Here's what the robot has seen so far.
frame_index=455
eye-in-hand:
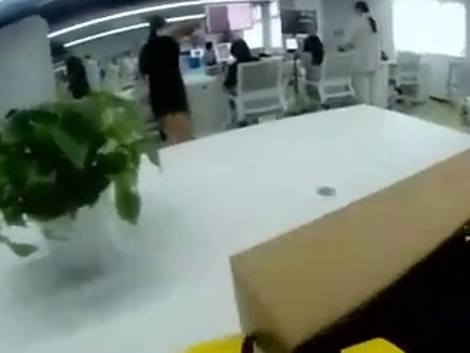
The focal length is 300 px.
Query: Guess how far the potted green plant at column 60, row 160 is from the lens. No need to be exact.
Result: The range from the camera to the potted green plant at column 60, row 160 is 0.4 meters.
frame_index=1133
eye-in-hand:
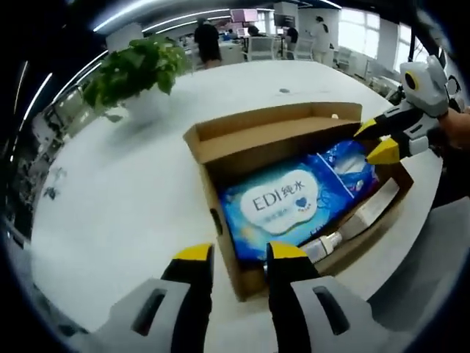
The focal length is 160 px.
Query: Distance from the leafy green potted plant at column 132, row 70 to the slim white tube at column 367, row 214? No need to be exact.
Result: A string stretched from the slim white tube at column 367, row 214 to the leafy green potted plant at column 132, row 70 would measure 0.5 meters.
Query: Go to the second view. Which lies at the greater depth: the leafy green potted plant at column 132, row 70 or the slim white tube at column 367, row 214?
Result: Between the leafy green potted plant at column 132, row 70 and the slim white tube at column 367, row 214, the more distant from the lens is the leafy green potted plant.
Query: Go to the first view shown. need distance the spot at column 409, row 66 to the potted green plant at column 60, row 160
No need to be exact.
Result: The spot at column 409, row 66 and the potted green plant at column 60, row 160 are 5.1 meters apart.
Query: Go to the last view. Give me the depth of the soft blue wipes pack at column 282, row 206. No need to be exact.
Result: The distance from the camera to the soft blue wipes pack at column 282, row 206 is 0.2 meters.
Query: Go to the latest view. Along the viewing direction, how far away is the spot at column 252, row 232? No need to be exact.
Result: The spot at column 252, row 232 lies at roughly 0.2 meters from the camera.
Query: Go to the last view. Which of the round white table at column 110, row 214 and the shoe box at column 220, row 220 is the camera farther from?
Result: Of the pair the round white table at column 110, row 214 and the shoe box at column 220, row 220, the one farther out is the round white table.
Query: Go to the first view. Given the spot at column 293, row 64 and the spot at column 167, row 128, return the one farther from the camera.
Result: For the spot at column 293, row 64 versus the spot at column 167, row 128, the deeper object is the spot at column 293, row 64.
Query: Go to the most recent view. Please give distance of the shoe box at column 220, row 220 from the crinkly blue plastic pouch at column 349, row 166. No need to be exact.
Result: The shoe box at column 220, row 220 and the crinkly blue plastic pouch at column 349, row 166 sit about 0.2 meters from each other.
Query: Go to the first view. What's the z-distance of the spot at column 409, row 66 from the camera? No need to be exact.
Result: The range from the camera to the spot at column 409, row 66 is 4.1 meters.
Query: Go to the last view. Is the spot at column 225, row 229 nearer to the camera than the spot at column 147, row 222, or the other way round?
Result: Comparing the spot at column 147, row 222 and the spot at column 225, row 229, the smaller distance from the camera belongs to the spot at column 225, row 229.
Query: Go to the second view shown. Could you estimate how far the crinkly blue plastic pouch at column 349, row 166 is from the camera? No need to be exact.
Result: Seen from the camera, the crinkly blue plastic pouch at column 349, row 166 lies at a depth of 0.2 meters.
